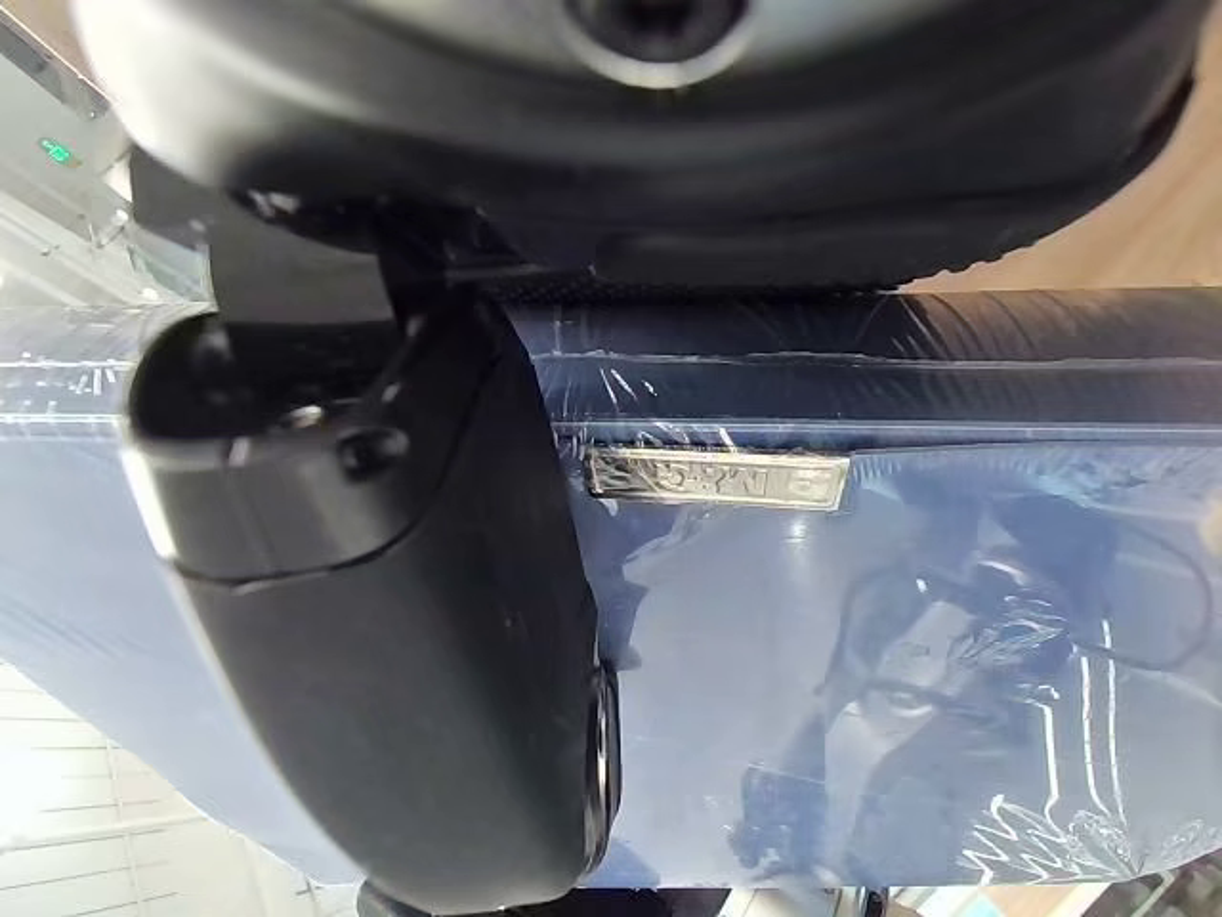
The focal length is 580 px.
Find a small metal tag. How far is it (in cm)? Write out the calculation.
Position in the image: (663, 476)
Endpoints: (586, 472), (845, 484)
Size in pixels = √((845 - 586)² + (484 - 472)²) = 259 px
Physical size ≈ 4.1 cm
Depth = focal length × physical size / size in pixels = 580 × 4.1 / 259 = 9.2 cm
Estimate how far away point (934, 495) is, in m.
0.091
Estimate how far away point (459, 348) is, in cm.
5.6
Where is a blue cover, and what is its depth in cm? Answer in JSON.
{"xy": [1028, 593], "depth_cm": 9.8}
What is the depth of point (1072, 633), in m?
0.102
